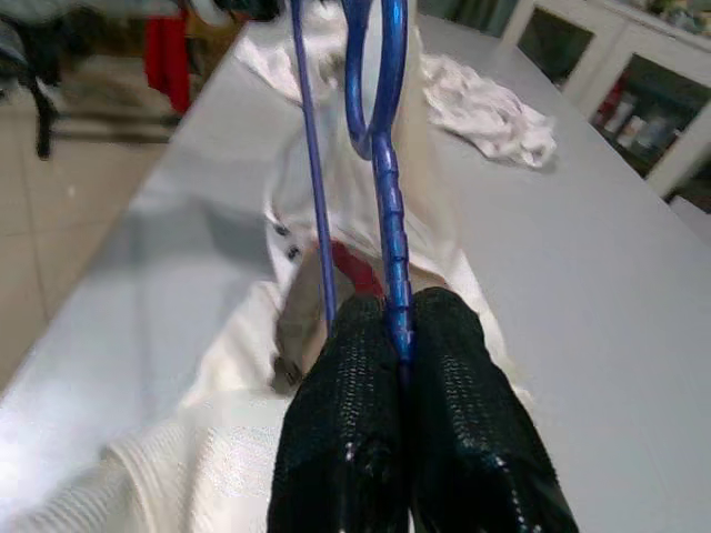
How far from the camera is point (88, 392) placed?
0.250m

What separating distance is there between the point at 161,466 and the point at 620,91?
1.524m

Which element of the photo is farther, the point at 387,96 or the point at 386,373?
the point at 387,96

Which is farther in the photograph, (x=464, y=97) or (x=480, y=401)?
(x=464, y=97)

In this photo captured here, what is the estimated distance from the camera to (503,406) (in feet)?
0.199

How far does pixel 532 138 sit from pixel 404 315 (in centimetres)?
68.4

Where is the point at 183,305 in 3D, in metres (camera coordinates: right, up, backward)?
(-0.118, -0.031, -0.309)

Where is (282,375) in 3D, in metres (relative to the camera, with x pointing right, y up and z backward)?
(-0.045, -0.071, -0.279)

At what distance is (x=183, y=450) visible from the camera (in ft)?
0.777

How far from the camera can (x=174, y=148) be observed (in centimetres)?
44.8

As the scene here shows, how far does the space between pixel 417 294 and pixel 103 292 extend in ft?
0.908

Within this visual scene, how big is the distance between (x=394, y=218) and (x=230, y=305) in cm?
24.0

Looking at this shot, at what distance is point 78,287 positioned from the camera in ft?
0.982

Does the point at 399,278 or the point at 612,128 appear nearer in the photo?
the point at 399,278

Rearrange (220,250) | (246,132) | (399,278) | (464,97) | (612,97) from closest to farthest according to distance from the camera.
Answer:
(399,278), (220,250), (246,132), (464,97), (612,97)

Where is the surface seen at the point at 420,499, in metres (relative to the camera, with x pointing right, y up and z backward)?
(0.009, -0.032, -0.060)

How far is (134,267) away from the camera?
324 mm

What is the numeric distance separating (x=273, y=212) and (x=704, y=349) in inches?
17.79

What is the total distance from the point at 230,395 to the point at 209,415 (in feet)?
0.055

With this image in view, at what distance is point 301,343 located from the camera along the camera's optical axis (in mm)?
254

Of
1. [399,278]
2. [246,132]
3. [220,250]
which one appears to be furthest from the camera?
[246,132]

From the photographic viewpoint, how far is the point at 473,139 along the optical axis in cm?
67.2

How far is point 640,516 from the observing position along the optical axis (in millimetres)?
288
